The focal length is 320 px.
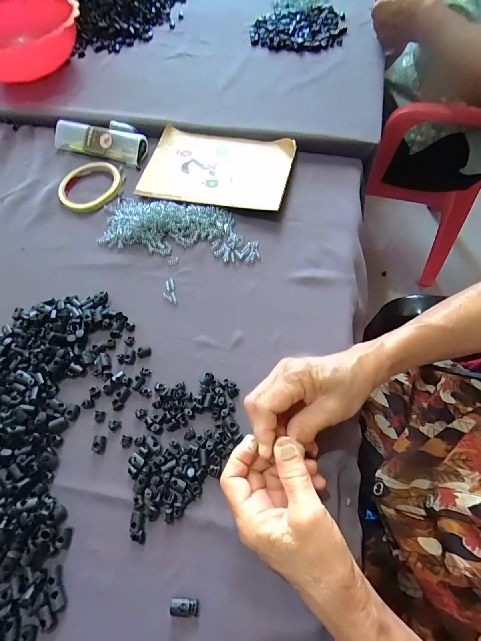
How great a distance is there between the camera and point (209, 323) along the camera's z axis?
0.367m

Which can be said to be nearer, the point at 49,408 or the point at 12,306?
the point at 49,408

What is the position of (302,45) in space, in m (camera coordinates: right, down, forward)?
(0.119, -0.524, 0.614)

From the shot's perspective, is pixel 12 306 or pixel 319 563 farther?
pixel 12 306

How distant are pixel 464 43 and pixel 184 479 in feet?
2.372

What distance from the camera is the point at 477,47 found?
49.5cm

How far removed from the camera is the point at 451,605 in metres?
0.245

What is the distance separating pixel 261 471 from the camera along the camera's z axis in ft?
0.884

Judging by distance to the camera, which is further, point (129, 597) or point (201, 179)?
point (201, 179)

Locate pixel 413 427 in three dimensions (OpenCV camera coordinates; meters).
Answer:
(0.185, 0.115, 0.346)

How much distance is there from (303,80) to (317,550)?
0.675 metres

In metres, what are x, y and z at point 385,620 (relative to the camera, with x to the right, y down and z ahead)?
(0.090, 0.187, 0.201)

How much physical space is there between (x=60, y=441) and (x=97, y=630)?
0.149 m

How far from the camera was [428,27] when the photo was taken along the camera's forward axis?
1.600 feet

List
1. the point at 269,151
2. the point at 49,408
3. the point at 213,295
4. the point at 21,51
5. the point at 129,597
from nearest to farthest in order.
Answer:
the point at 129,597 → the point at 49,408 → the point at 213,295 → the point at 269,151 → the point at 21,51

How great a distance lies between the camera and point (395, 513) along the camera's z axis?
0.976 ft

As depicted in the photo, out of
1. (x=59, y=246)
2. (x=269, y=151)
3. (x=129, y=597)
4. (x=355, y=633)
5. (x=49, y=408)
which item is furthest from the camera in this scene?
(x=269, y=151)

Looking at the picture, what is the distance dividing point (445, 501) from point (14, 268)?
53.2cm

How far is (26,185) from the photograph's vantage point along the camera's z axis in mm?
501

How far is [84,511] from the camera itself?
0.280 metres

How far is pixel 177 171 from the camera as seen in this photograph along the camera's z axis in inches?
18.74

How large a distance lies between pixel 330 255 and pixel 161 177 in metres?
0.267

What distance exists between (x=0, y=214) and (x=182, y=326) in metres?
0.349
